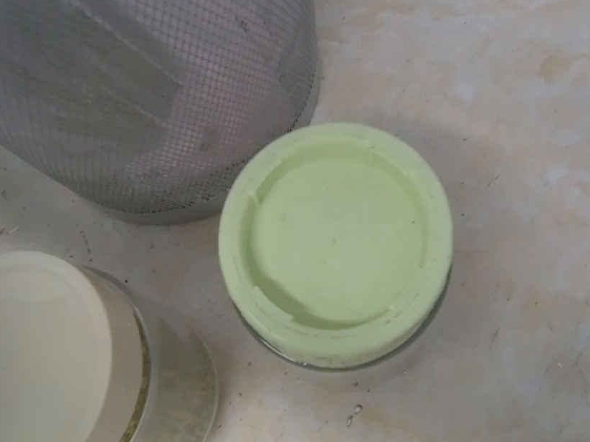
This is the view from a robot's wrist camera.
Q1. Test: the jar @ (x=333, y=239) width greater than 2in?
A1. Yes.

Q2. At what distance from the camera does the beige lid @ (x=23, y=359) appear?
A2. About 15.4cm.

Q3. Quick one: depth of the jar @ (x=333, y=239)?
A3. About 15.9cm.

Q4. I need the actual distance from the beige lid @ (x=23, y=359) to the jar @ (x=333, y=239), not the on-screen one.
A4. About 10.6cm.

